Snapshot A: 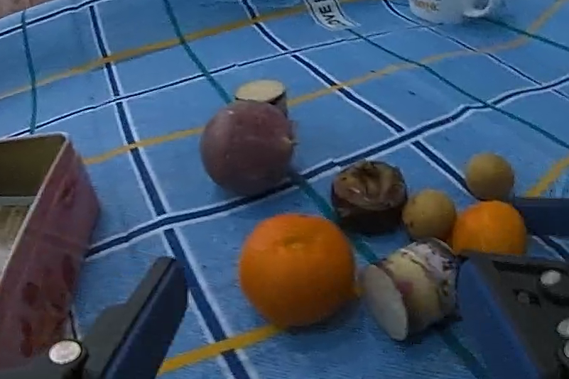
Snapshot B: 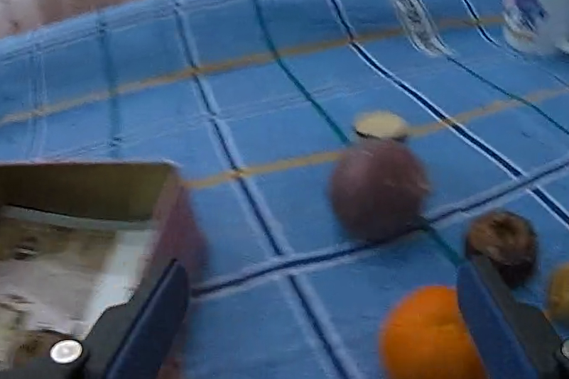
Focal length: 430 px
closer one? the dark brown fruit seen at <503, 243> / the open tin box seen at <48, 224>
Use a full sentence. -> Between the dark brown fruit seen at <503, 243> and the open tin box seen at <48, 224>, the one closer to the camera is the dark brown fruit.
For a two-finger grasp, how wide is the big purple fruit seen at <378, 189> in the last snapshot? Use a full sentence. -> The big purple fruit seen at <378, 189> in the last snapshot measures 4.9 cm across.
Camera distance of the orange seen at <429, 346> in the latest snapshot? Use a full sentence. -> The orange seen at <429, 346> in the latest snapshot lies at roughly 13.6 cm from the camera.
